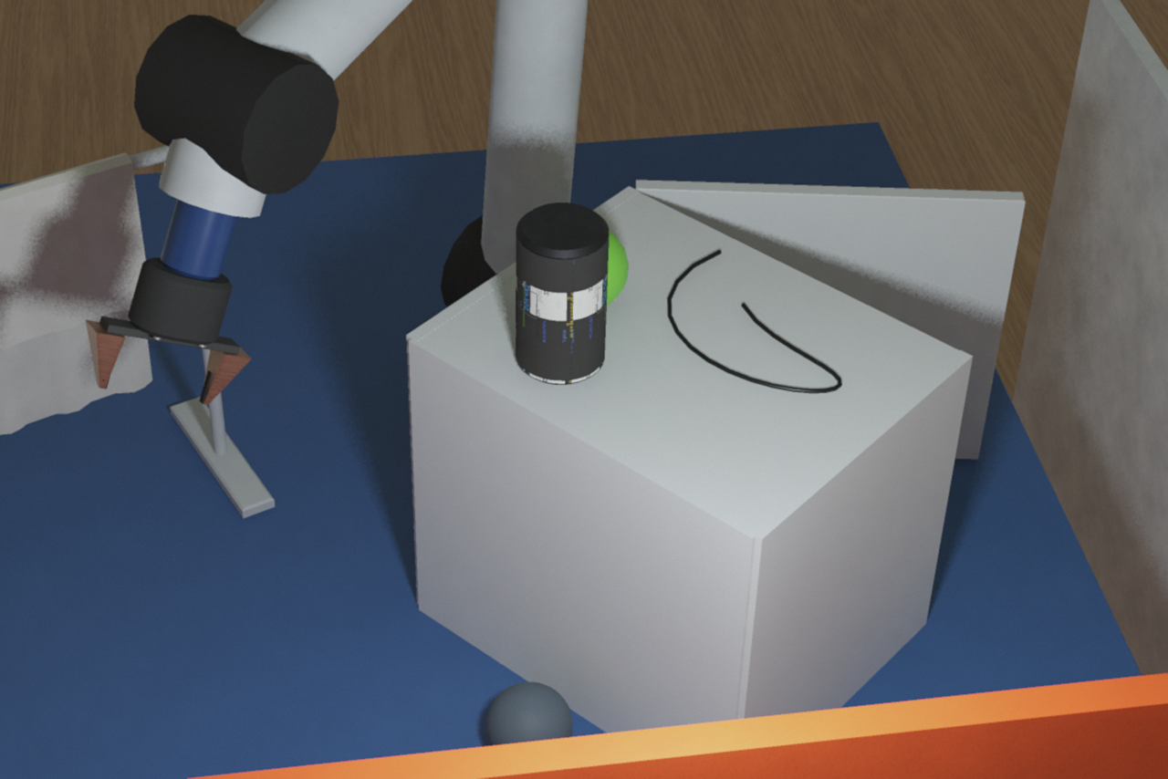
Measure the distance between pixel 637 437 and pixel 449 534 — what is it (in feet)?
0.785

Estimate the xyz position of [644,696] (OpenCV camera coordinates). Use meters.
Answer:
(0.046, 0.233, 1.663)

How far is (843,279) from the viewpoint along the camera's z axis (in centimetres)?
185.1

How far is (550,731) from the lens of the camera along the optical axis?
1.654 metres

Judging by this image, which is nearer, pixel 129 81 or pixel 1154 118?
pixel 1154 118

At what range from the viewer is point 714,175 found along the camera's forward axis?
2320mm

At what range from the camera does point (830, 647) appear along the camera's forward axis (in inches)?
65.83

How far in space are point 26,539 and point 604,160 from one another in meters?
0.775

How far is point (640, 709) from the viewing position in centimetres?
167.5

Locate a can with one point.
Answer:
(561, 293)

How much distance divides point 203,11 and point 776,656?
9.561 ft

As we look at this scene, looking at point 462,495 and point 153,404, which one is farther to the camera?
point 153,404

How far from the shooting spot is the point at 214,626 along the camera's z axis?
70.95 inches

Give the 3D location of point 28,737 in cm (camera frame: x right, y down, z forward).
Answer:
(-43.2, 27.1, 170.7)

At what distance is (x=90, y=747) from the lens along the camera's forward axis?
170.0 centimetres

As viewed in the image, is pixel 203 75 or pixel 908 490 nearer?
pixel 203 75

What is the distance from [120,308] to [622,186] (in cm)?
68.0

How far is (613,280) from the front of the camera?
1.637 meters
